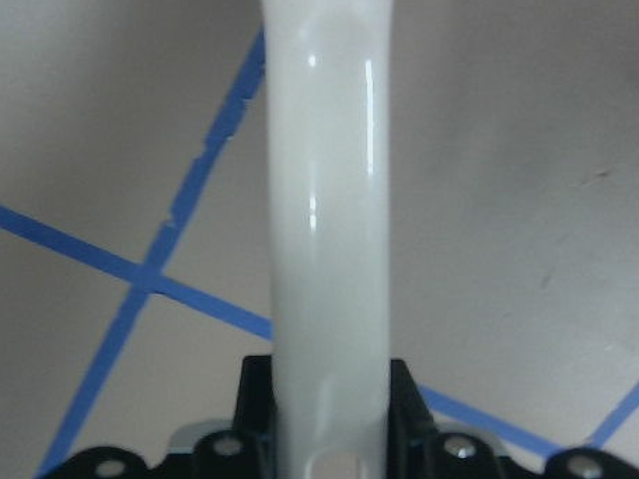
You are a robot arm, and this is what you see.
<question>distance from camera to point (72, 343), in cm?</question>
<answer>29.2 centimeters.</answer>
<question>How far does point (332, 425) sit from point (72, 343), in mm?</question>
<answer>199 millimeters.</answer>
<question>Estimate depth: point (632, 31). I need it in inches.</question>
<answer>10.4 inches.</answer>
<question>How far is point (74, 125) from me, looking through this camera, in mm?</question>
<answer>255 millimeters.</answer>
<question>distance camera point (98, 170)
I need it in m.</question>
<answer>0.263 meters.</answer>
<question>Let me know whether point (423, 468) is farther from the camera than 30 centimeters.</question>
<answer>Nope.</answer>
